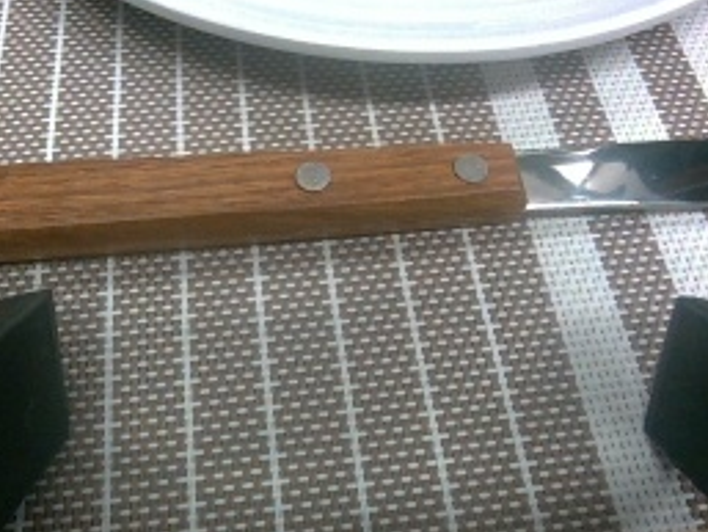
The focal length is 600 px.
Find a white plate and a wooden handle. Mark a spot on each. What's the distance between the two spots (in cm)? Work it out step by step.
White plate: at (439, 12), depth ≈ 10.7 cm
Wooden handle: at (84, 205), depth ≈ 9.7 cm
Gap across the image ≈ 7.0 cm
Depth gap = 10.7 - 9.7 = 1.0 cm
Total distance = sqrt(gap across the image^2 + depth gap^2) = sqrt(7.0^2 + 1.0^2) = 7.1 cm
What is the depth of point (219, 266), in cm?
10.6
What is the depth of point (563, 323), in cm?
10.2
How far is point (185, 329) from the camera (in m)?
0.10
